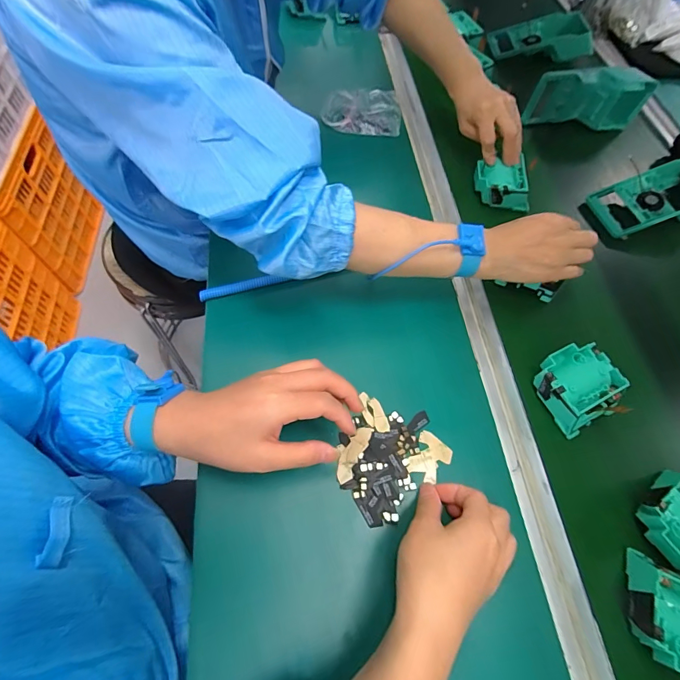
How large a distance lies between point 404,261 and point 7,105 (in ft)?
4.011

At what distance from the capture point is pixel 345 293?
1.520ft

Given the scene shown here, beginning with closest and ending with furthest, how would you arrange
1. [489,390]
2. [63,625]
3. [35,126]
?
[63,625]
[489,390]
[35,126]

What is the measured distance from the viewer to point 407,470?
1.212ft

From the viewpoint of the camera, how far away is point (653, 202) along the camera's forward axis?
0.550 meters

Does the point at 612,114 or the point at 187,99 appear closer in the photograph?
the point at 187,99

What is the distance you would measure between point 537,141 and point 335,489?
2.122 feet

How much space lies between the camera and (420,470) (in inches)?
14.60

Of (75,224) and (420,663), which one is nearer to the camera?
(420,663)

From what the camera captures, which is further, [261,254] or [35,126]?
[35,126]

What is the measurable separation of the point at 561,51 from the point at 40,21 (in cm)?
86.1

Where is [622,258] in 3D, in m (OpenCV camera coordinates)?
(0.385, -0.111, 0.519)

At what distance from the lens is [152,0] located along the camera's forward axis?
27.0 cm

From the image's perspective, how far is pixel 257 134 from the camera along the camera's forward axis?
30.6 cm

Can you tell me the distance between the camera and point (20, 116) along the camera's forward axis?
1.023 metres

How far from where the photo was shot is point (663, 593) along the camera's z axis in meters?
0.310

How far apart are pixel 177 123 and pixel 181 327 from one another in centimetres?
103.0

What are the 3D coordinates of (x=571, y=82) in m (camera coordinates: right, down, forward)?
(0.371, -0.414, 0.612)

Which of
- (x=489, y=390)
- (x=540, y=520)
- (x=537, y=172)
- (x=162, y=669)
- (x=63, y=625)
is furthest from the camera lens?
(x=537, y=172)

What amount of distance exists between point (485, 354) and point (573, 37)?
711mm

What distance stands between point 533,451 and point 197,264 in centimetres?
50.8

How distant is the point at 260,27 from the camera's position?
455mm

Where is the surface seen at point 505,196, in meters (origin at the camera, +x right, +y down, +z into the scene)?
(0.229, -0.198, 0.527)
